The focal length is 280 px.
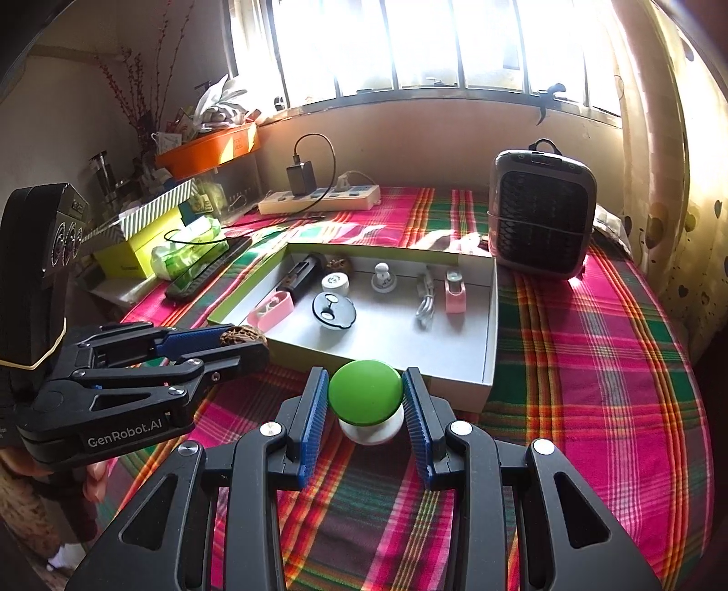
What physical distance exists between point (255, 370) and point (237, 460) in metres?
0.09

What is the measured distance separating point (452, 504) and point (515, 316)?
17.4 centimetres

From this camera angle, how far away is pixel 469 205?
1.465 feet

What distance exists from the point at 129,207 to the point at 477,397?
818 mm

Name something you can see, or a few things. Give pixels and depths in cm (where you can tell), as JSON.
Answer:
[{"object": "green knob", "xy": [366, 398], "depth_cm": 11.4}, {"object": "window", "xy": [409, 46]}]

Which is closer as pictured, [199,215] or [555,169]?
[555,169]

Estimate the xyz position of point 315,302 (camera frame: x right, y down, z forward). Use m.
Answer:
(-0.041, -0.003, 0.246)

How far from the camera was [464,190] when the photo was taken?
51.0cm

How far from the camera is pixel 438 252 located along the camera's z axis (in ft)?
0.87

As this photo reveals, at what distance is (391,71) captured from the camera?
43.8 cm

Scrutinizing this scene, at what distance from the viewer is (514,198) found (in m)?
0.23

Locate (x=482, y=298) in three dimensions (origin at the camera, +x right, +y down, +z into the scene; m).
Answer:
(0.116, -0.007, 0.253)

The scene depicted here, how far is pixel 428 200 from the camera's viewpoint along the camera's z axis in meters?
0.48

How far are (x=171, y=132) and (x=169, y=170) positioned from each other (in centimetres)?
10.2

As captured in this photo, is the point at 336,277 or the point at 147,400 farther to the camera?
the point at 336,277

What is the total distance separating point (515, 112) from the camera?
1.289 feet

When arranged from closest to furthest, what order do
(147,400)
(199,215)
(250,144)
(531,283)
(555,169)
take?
1. (147,400)
2. (555,169)
3. (531,283)
4. (250,144)
5. (199,215)

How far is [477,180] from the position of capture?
0.51 m
